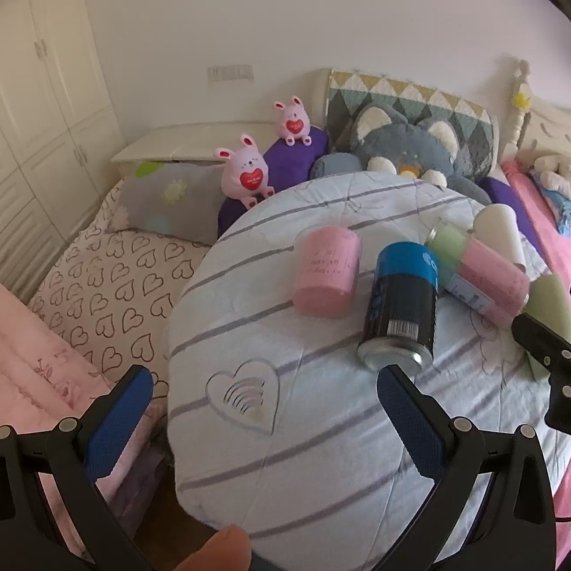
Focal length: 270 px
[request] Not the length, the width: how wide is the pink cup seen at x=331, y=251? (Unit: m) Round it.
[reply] 0.05m.
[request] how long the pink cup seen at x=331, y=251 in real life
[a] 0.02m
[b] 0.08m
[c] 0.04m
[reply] [b]
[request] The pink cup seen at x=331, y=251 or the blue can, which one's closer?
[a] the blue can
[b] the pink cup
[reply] [a]
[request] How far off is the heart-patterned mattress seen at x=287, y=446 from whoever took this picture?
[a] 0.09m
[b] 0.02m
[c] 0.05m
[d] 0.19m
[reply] [d]
